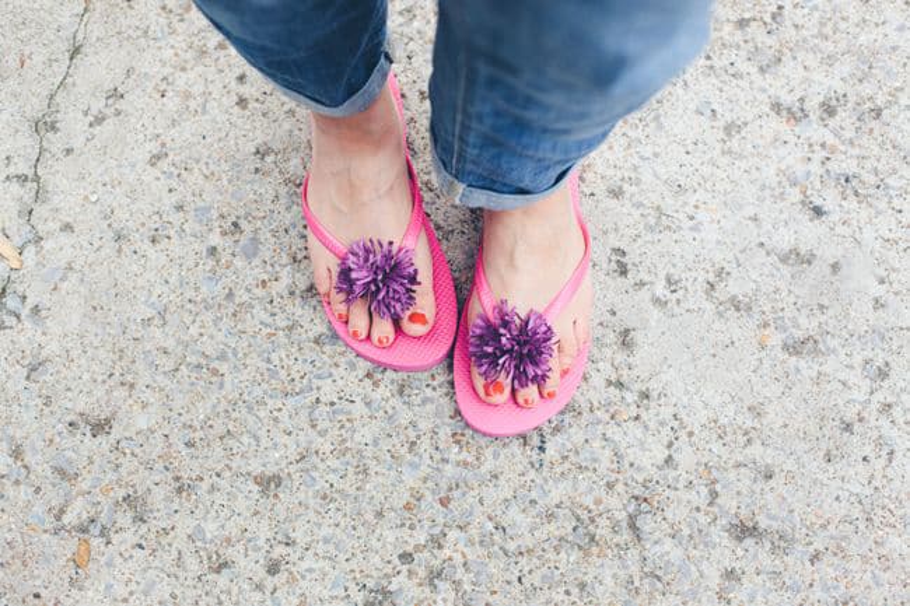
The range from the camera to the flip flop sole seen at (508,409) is 948 mm.
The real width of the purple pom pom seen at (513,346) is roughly 65 mm.
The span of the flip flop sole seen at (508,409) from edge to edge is 87 mm.
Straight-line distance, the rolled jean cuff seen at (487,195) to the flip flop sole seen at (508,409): 213 mm.
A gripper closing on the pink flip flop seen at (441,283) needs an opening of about 101 mm.
